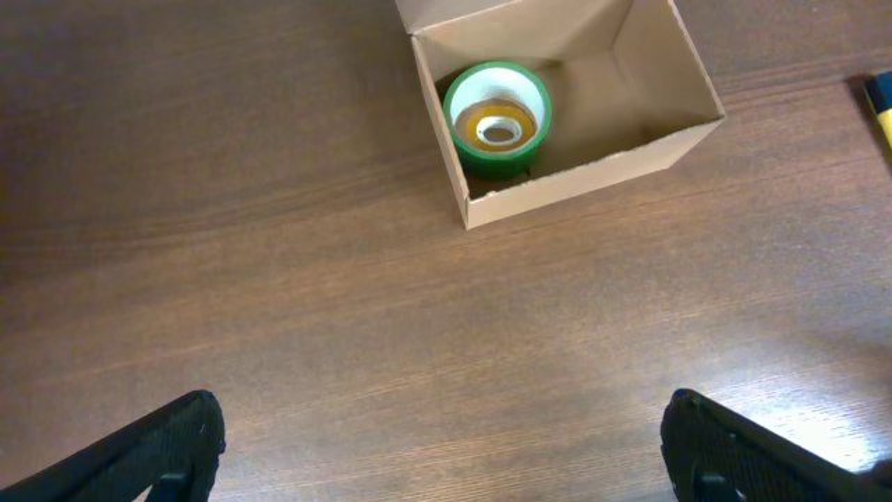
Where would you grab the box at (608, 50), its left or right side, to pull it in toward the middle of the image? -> left
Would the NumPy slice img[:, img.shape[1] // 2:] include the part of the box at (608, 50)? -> yes
